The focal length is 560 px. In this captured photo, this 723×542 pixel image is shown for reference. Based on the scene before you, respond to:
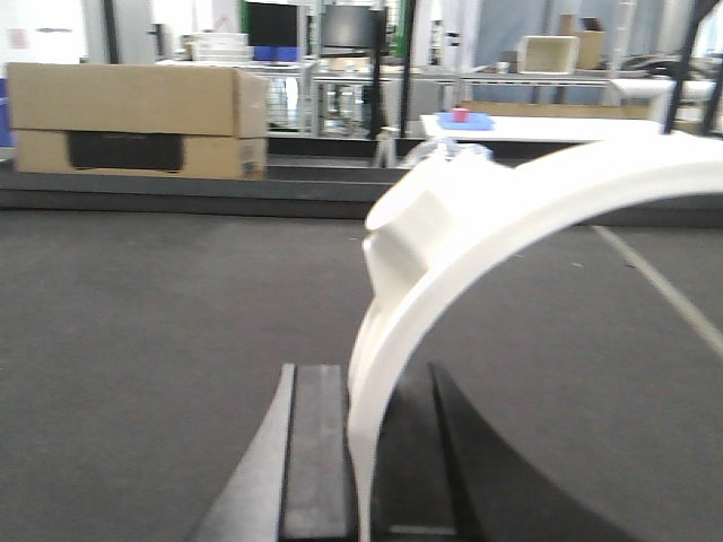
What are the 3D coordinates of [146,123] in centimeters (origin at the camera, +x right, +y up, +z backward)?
(-45.3, 28.0, -120.1)

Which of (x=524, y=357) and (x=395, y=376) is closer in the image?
(x=395, y=376)

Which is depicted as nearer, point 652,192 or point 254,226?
point 652,192

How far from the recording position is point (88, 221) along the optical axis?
3.791 ft

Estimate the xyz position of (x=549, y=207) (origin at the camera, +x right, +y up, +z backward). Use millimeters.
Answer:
(29, 7, -84)

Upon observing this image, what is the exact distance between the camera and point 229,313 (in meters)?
0.803

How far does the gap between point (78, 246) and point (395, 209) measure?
3.443ft

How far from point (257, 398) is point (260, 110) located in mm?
904

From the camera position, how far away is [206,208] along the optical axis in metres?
1.212

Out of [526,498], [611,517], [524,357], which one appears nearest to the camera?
[526,498]

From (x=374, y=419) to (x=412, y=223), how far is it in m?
0.033

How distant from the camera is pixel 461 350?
71.2 cm

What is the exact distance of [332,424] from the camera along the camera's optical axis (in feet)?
0.301

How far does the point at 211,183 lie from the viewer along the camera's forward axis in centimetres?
119.4

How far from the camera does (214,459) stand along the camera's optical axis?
20.72 inches

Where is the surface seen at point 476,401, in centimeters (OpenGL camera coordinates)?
(13.0, -16.2, -61.6)

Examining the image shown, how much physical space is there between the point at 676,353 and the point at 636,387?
0.377ft

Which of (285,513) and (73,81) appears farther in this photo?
(73,81)

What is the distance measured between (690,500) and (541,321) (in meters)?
0.326

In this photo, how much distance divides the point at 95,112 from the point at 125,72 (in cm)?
11.0

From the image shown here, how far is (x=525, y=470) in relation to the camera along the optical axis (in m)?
0.078

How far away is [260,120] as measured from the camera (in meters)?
1.366

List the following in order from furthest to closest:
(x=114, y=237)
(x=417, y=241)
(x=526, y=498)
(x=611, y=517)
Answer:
(x=114, y=237) > (x=611, y=517) > (x=417, y=241) > (x=526, y=498)
